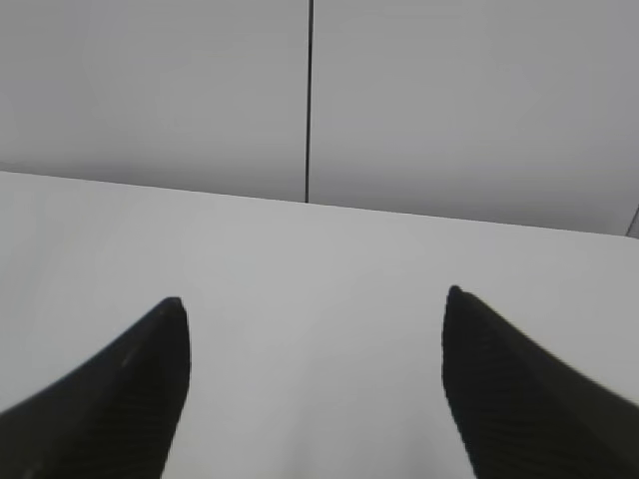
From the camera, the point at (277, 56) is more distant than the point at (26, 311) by 9.5 centimetres.
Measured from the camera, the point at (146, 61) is 51.4 centimetres away.
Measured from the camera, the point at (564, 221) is 57.9 centimetres away.
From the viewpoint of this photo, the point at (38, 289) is 42.4 centimetres away.
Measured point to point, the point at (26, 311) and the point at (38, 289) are 2.6 centimetres apart.
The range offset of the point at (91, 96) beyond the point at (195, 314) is 13.8 centimetres.
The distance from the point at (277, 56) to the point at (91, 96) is 21.3 centimetres.
